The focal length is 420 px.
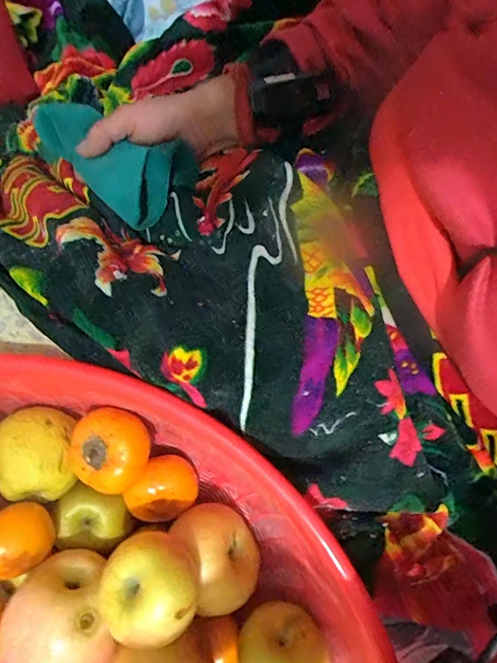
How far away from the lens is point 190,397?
27.2 cm

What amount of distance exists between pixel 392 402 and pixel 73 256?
233 mm

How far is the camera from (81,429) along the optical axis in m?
0.33

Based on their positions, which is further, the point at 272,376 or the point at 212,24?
the point at 212,24

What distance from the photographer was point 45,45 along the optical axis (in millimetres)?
492

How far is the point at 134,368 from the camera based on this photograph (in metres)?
0.27

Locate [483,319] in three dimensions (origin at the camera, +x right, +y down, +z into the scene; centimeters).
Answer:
(12.9, -0.7, 23.0)

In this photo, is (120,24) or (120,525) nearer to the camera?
(120,525)

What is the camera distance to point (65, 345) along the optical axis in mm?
283

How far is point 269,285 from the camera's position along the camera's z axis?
279mm

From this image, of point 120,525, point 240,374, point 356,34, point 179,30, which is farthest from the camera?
point 179,30

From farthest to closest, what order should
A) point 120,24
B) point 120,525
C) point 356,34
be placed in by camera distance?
point 120,24 > point 120,525 > point 356,34

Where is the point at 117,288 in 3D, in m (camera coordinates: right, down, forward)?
(-0.086, -0.028, 0.277)

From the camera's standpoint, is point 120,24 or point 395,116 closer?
point 395,116

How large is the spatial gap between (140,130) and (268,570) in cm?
40.5

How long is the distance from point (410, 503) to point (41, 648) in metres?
0.27

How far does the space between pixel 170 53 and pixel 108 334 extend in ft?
1.01

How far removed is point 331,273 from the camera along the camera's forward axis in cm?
27.7

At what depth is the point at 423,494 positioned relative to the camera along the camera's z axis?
0.951 ft

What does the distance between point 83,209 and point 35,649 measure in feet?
1.03

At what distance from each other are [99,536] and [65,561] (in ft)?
0.12

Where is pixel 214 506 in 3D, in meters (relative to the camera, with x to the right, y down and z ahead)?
(-0.029, 0.150, 0.359)

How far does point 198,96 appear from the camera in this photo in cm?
36.7
